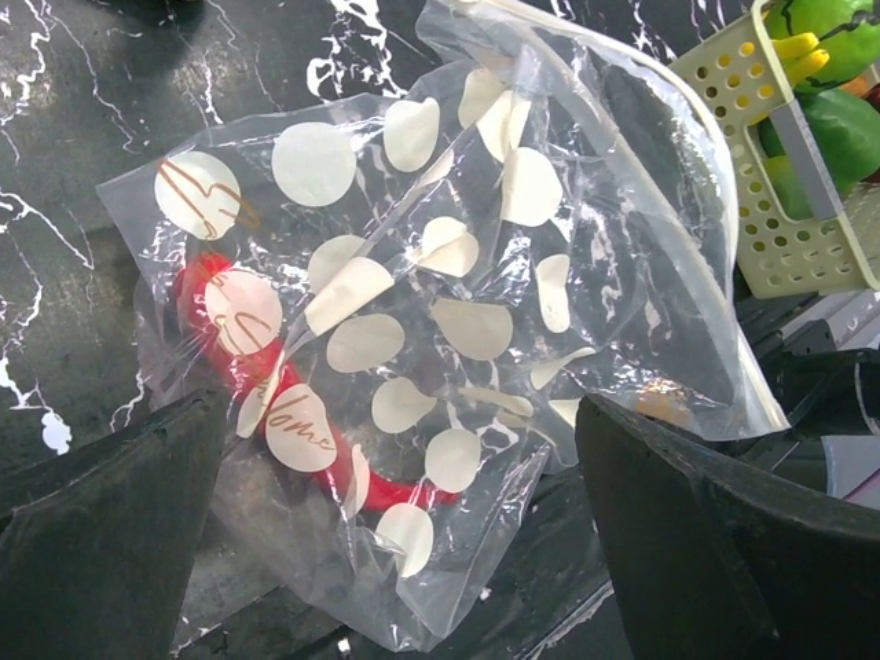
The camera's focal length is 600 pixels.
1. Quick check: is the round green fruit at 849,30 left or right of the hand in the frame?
right
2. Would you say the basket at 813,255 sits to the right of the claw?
yes
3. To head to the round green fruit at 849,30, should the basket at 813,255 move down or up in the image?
up
